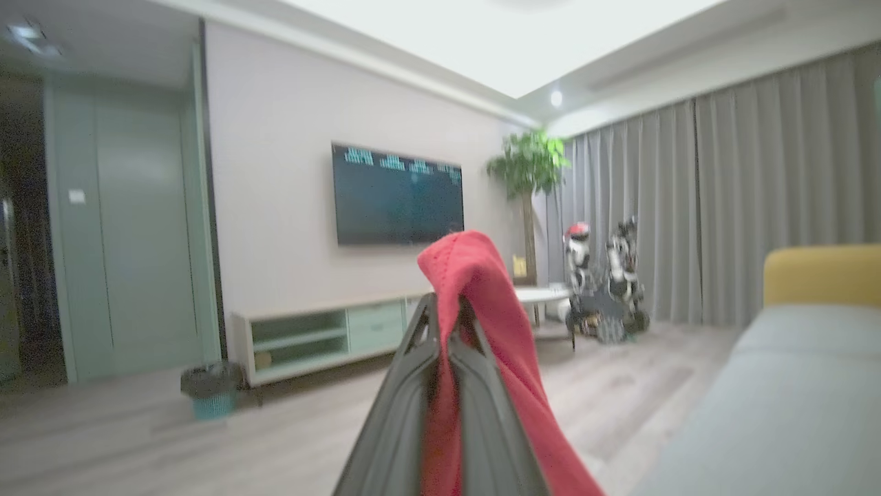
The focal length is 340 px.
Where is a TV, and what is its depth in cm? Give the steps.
Location: (396, 190)
Endpoints: (397, 154), (398, 244)
Span in pixels = √((398 − 397)² + (244 − 154)²) = 90 px
Real span ≈ 70.9 cm
Depth = focal length × real span / span in pixels = 340 × 70.9 / 90 = 267.8 cm
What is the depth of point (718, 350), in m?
2.221
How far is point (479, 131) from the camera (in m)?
3.397
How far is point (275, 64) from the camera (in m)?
2.213
